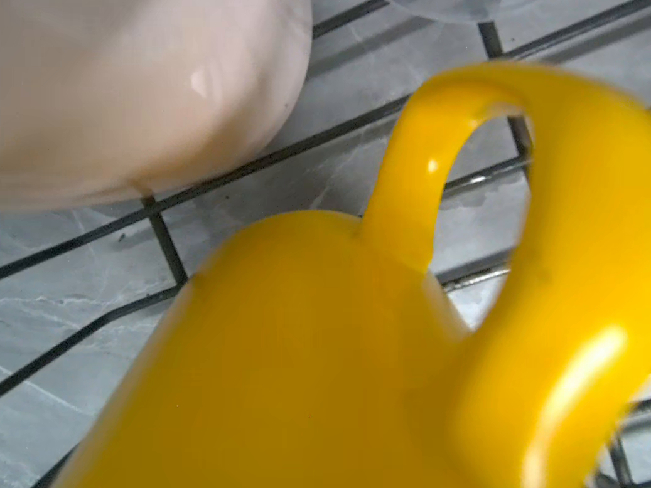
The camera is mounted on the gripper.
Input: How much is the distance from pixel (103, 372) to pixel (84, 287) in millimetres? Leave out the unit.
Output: 32
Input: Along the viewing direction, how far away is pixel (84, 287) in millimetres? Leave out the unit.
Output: 158
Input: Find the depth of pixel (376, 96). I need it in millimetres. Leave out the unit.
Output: 126
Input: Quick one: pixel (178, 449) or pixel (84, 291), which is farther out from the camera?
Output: pixel (84, 291)
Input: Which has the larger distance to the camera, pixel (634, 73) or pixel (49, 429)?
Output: pixel (49, 429)
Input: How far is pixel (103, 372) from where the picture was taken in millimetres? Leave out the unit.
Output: 165
